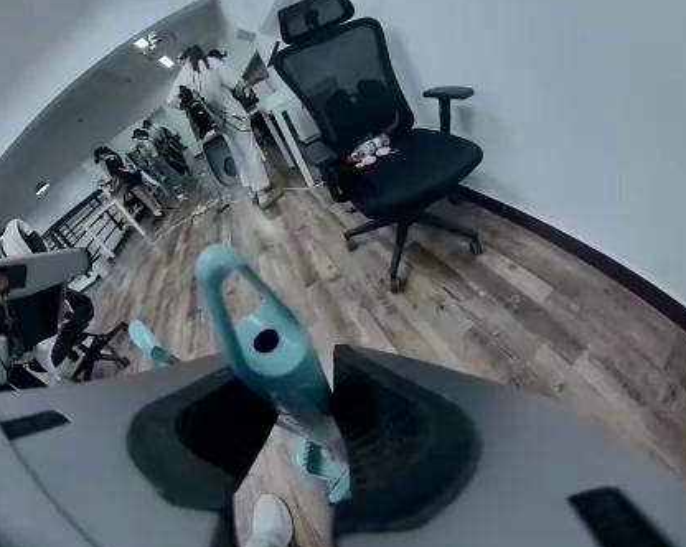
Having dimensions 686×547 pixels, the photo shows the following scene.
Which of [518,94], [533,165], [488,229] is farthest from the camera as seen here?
[488,229]

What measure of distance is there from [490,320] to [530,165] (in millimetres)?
609

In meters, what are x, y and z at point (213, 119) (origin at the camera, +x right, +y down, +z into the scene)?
(-1.024, -1.211, 1.572)

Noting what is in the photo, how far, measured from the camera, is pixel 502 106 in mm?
737

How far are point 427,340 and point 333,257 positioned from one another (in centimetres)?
67.5

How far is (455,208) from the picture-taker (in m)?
1.28

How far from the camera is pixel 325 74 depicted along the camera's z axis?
2.819 ft

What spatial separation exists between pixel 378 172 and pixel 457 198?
61.6 centimetres

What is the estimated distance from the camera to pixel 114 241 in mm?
3178

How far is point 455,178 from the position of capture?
2.587ft

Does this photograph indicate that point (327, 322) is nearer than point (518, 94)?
No

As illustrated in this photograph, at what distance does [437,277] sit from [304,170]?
4.795ft

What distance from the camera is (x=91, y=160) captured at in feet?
9.91

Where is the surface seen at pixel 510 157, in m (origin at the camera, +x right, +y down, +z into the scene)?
(0.706, -0.445, 0.872)

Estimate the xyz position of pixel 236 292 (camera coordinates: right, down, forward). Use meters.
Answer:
(-0.655, 0.133, 1.476)

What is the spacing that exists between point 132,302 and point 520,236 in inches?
114.49

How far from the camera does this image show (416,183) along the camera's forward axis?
79.8 centimetres

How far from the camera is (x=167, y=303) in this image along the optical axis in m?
1.66

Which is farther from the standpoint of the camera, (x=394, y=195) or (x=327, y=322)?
(x=327, y=322)

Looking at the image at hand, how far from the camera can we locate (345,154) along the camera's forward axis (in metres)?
1.04

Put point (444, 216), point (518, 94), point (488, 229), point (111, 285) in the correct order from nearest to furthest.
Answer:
point (518, 94)
point (488, 229)
point (444, 216)
point (111, 285)

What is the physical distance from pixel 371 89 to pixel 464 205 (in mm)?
770
